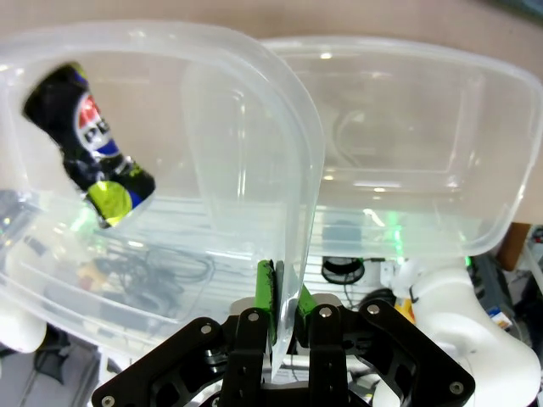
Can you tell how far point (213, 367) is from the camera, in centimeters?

10.1

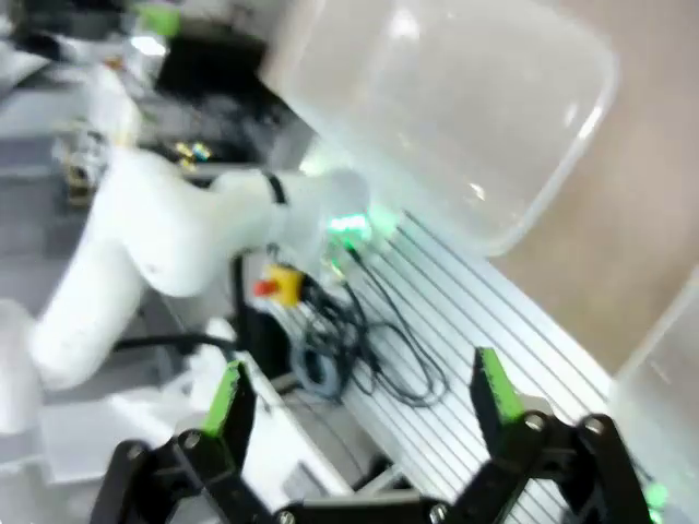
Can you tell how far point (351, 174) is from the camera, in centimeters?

67.7

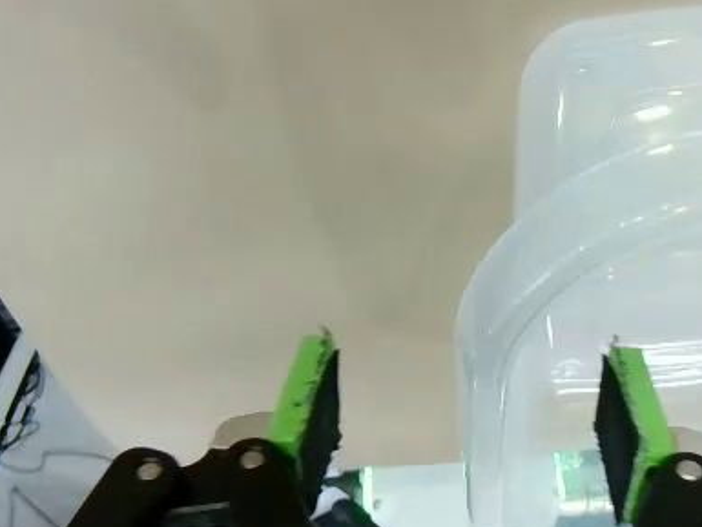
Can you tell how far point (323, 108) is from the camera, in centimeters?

18.3

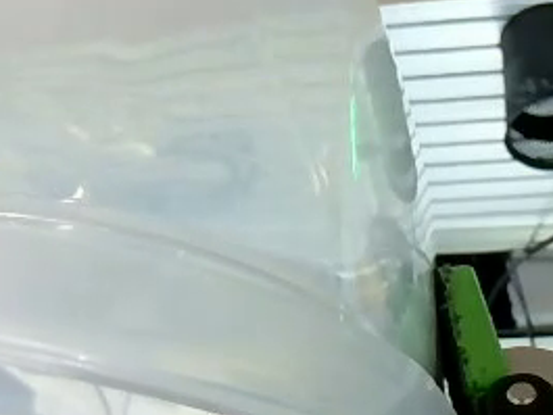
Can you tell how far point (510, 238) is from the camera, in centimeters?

78.5

